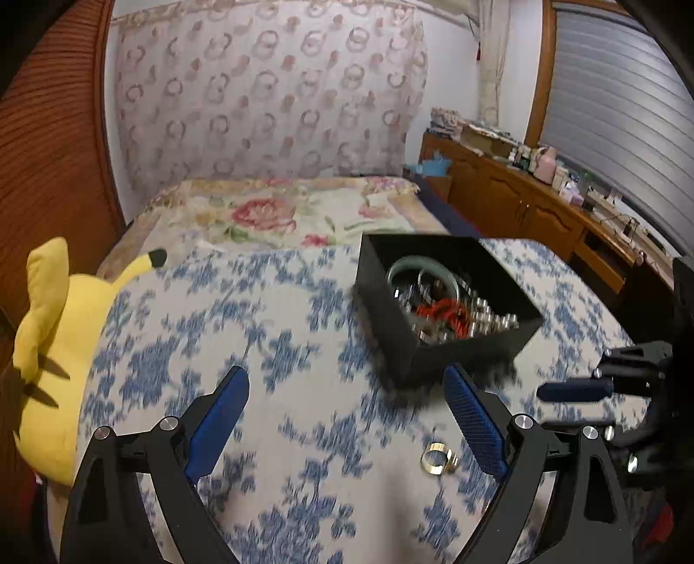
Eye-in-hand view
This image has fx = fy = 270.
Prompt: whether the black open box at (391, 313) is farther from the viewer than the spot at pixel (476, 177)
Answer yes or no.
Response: No.

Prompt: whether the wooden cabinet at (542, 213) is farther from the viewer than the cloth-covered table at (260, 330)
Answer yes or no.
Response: Yes.

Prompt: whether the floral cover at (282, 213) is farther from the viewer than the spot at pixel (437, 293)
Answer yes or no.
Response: Yes.

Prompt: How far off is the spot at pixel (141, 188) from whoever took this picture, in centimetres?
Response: 144.1 centimetres.

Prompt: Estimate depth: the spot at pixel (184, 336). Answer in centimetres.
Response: 19.7 centimetres.

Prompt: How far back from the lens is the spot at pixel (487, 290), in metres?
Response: 0.244 metres.

